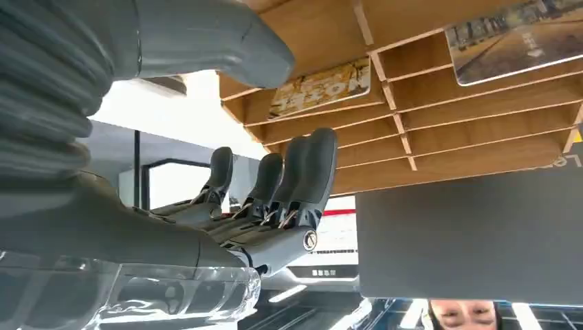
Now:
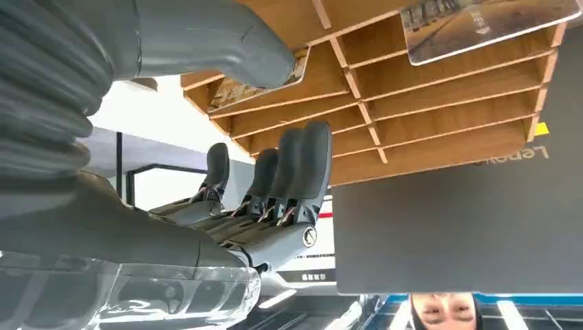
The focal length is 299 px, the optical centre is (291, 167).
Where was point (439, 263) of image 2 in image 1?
[465, 271]
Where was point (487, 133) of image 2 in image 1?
[520, 143]
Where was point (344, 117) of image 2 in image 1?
[377, 127]
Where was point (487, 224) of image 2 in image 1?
[516, 233]
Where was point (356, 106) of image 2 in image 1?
[390, 117]
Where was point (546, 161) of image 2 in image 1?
[578, 170]
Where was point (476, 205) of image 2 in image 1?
[504, 214]
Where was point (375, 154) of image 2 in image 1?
[405, 162]
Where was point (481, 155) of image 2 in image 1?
[514, 165]
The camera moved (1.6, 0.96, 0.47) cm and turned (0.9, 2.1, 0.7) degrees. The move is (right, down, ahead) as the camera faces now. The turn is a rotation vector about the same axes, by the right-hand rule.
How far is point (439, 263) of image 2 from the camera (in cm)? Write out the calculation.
Match in image 1: (465, 271)
Lens distortion: small
With the camera's turn undone = (465, 271) rotated by (-0.9, -2.1, -0.7) degrees = (453, 272)
Disparity in x = 453 - 439 = 14 px
Pixels from centre = 453 - 291 = 162 px
Depth = (focal length · move right - pixels from centre · move ahead) / disparity = (299 · 1.6 - 162 · 0.47) / 14 = (478.4 - 76.14) / 14 = 402.26 / 14 = 28.7 cm
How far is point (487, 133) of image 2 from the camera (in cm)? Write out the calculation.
Match in image 1: (520, 143)
Lens distortion: small
With the camera's turn undone = (520, 143) rotated by (-0.9, -2.1, -0.7) degrees = (503, 146)
Disparity in x = 503 - 487 = 16 px
Pixels from centre = 503 - 291 = 212 px
Depth = (focal length · move right - pixels from centre · move ahead) / disparity = (299 · 1.6 - 212 · 0.47) / 16 = (478.4 - 99.64) / 16 = 378.76 / 16 = 23.7 cm
